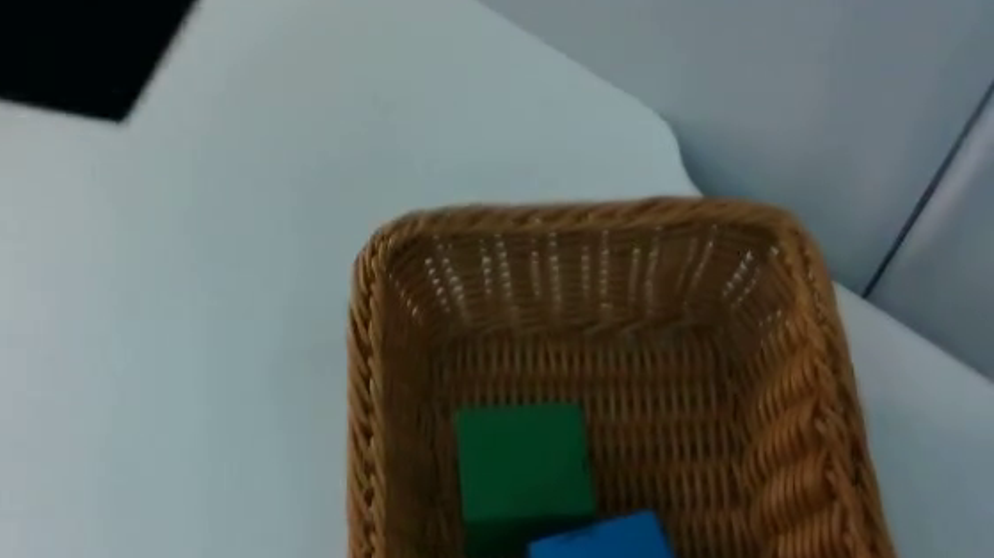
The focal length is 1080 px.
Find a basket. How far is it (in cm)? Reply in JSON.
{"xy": [680, 317], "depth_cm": 49.1}
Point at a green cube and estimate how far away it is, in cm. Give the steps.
Position in the image: (521, 454)
Edge pixels: (520, 406), (531, 539)
Span in pixels = √((531 − 520)² + (539 − 406)²) = 133 px
Physical span ≈ 5.2 cm
Depth = focal length × physical span ÷ span in pixels = 1080 × 5.2 ÷ 133 = 42.2 cm
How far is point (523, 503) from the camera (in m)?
0.408
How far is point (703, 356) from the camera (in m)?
0.489
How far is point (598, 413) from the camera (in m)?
0.481
